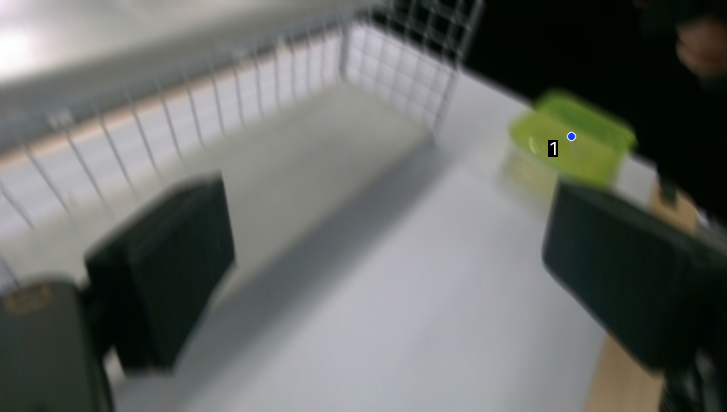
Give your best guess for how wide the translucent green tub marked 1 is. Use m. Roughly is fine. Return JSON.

{"estimate_m": 0.11}

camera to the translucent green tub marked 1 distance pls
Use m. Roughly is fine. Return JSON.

{"estimate_m": 0.44}

